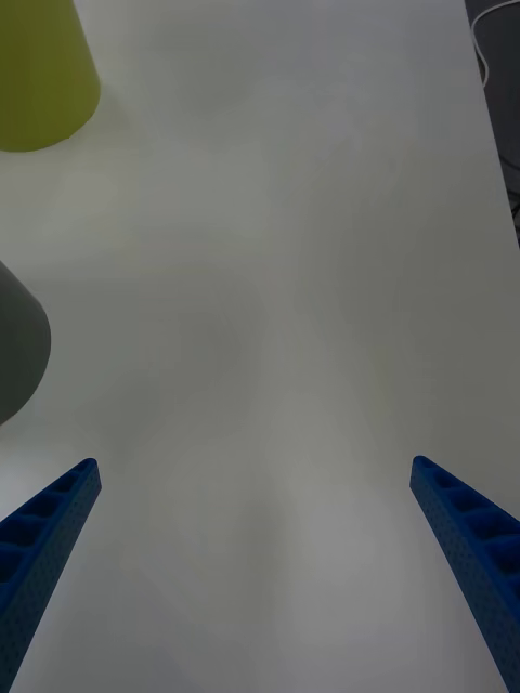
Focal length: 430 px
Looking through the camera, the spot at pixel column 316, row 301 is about 0.391 m away.
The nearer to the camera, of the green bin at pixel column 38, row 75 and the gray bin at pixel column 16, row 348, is the gray bin.
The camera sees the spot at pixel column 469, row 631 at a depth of 0.300 m.
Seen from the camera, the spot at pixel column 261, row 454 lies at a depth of 0.351 m.
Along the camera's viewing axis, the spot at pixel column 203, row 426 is 0.362 m out.
